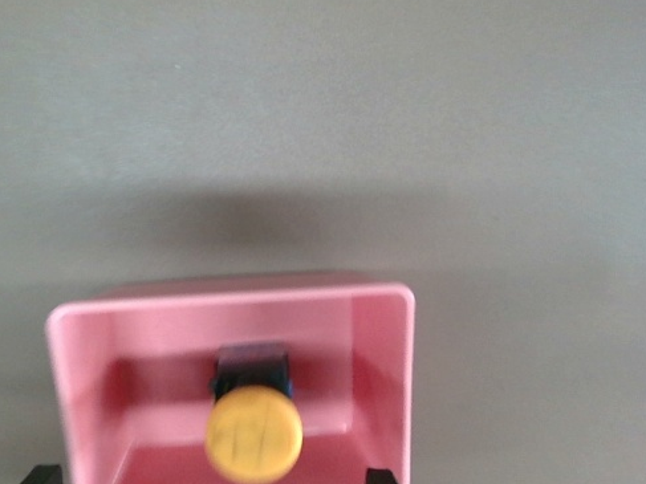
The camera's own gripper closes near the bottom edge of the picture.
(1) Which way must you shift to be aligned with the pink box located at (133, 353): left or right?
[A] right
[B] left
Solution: B
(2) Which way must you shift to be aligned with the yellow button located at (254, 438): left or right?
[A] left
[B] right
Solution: B
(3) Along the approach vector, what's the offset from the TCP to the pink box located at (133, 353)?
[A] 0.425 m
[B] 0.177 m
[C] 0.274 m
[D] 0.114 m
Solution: D
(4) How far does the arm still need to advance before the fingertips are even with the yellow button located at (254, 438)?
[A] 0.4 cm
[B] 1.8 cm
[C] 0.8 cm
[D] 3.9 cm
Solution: D
